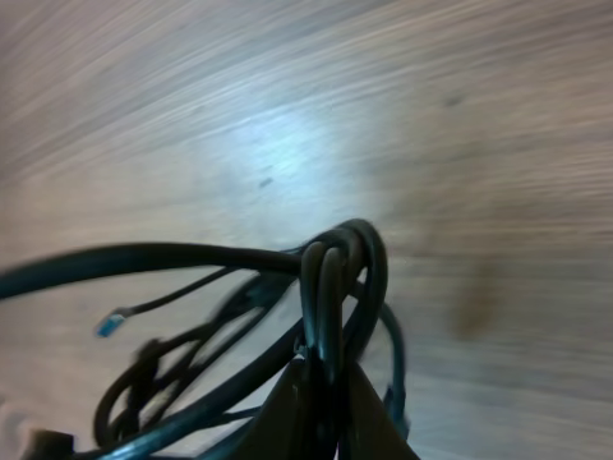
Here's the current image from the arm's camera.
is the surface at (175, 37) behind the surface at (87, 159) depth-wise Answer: No.
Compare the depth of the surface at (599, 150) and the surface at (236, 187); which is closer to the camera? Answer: The surface at (599, 150).
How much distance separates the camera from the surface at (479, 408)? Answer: 24.1 cm.
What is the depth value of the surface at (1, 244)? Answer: 58.0 cm.
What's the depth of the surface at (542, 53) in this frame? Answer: 20.8 cm.
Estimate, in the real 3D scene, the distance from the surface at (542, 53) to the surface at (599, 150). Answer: 5.8 cm.
